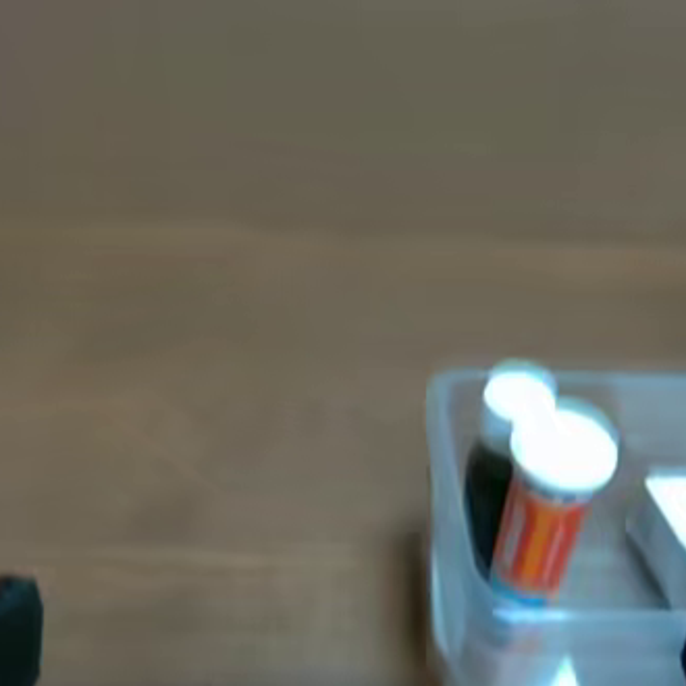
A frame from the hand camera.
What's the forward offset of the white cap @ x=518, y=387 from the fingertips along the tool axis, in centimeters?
~17.5 centimeters
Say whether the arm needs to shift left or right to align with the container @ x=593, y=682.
right
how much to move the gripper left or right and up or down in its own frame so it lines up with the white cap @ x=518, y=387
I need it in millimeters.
right: 64 millimeters; down: 53 millimeters
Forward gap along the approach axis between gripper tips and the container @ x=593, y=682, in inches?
~4.1 inches
